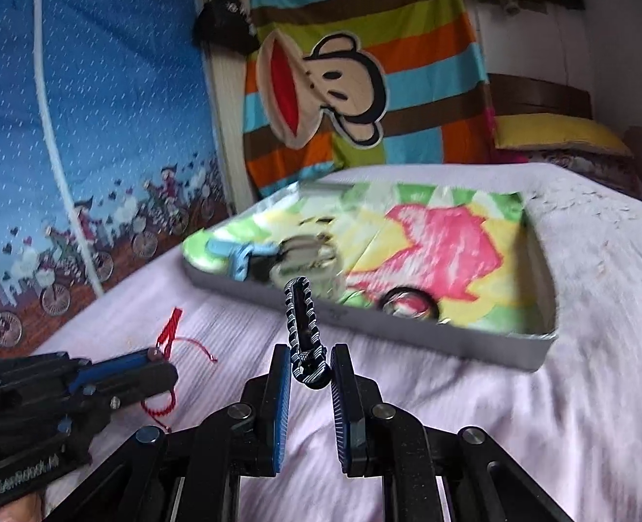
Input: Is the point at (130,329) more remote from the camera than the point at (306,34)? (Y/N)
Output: N
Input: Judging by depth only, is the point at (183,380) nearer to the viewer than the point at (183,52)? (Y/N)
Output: Y
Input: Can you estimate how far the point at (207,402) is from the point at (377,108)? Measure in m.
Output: Roughly 1.54 meters in a straight line.
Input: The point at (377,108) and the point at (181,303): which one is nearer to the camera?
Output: The point at (181,303) sits closer.
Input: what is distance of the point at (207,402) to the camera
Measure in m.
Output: Around 0.18 meters.
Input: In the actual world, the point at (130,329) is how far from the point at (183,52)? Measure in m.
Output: 1.23 meters or so.
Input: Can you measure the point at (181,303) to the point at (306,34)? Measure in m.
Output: Just about 1.68 meters.
